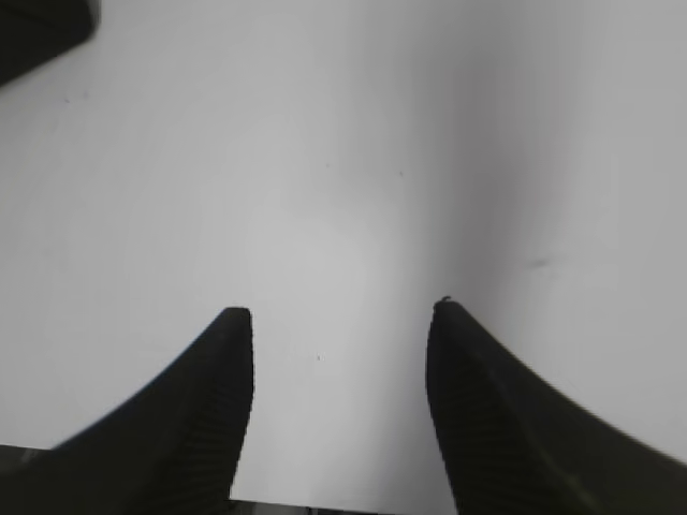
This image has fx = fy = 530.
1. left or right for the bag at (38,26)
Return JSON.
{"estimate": "left"}
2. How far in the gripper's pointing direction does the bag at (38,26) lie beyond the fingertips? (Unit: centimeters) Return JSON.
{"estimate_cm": 16.6}
